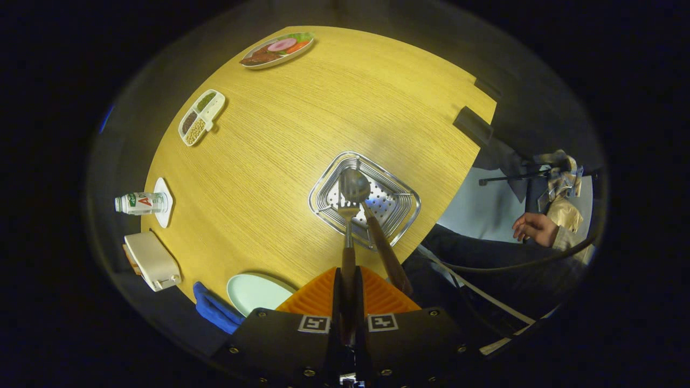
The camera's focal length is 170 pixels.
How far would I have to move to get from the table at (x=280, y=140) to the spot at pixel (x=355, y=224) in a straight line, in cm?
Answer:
20.1 cm
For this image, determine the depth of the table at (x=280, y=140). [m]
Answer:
0.264 m
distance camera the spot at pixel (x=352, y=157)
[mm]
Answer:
248 mm
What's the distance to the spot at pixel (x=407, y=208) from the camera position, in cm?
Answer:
23.8 cm
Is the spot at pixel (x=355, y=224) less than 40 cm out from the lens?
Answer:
yes
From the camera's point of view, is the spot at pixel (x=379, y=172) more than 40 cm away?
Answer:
no
